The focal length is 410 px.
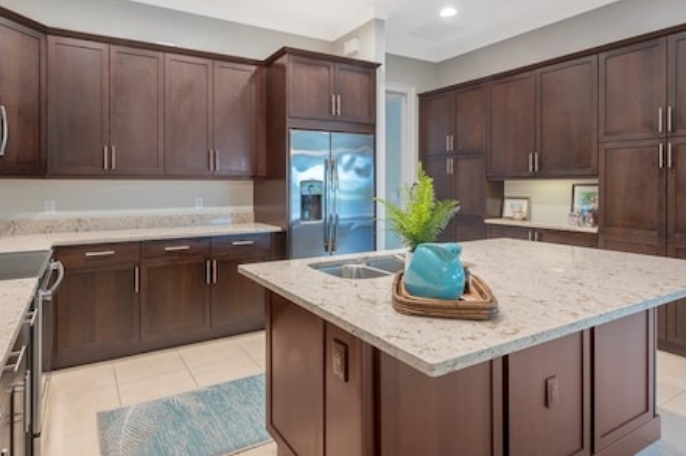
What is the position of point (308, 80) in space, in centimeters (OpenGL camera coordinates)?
(-34, 140, -374)

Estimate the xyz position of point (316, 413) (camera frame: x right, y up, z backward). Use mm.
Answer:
(-116, -710, -1639)

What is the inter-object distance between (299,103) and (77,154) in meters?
1.94

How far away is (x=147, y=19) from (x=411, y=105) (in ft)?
11.0

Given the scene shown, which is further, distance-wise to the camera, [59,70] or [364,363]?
[59,70]

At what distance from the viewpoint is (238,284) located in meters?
3.60

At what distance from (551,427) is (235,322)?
255 cm

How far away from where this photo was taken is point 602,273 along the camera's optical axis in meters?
1.94

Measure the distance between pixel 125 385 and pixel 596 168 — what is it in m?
4.19

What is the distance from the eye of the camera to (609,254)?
2455mm

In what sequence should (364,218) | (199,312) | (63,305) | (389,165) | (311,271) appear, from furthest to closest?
(389,165), (364,218), (199,312), (63,305), (311,271)

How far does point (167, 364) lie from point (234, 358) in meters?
0.50

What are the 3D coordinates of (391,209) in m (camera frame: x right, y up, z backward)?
(0.20, 0.09, -1.88)

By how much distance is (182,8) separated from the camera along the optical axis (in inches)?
145

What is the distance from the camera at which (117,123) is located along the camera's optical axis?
3.24m

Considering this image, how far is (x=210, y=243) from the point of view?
3.42 metres

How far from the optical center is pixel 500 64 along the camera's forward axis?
4.99 m

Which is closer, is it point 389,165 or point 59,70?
point 59,70

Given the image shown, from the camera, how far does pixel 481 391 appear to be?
157 centimetres

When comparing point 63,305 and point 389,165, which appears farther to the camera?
point 389,165

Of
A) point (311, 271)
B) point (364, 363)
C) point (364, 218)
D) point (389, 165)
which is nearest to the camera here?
point (364, 363)

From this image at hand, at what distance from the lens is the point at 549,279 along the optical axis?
1.83m

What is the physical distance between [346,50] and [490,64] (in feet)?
6.14
